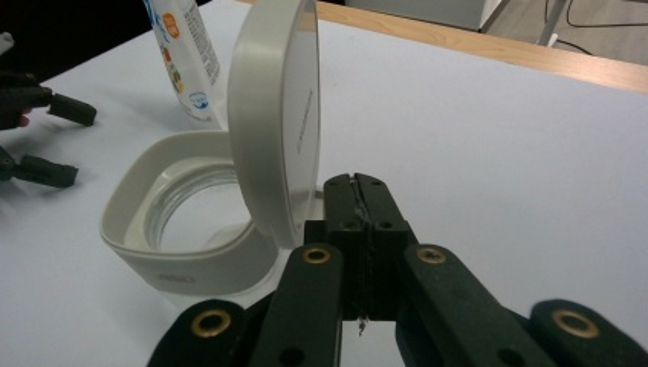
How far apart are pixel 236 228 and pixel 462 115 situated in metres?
0.236

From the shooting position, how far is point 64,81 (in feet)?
1.457

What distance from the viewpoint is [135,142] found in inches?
13.46

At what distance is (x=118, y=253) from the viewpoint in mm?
138

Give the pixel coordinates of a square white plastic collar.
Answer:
[184, 246]

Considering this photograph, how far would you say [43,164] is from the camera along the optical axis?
0.931ft

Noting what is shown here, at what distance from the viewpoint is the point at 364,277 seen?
0.081m

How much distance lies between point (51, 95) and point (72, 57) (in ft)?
2.545

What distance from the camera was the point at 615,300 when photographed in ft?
0.652

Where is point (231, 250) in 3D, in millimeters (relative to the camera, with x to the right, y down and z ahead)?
(-37, 27, 132)

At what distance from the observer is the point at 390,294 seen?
0.262 feet

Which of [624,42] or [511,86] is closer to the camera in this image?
[511,86]

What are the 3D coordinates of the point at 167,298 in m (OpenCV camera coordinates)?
(-0.107, 0.080, 0.227)

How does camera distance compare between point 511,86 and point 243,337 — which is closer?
point 243,337

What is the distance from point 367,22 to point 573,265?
1.448 ft

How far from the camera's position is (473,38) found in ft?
1.497

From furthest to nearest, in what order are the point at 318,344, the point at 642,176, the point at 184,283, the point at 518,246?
the point at 642,176, the point at 518,246, the point at 184,283, the point at 318,344

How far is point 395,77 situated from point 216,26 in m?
0.308
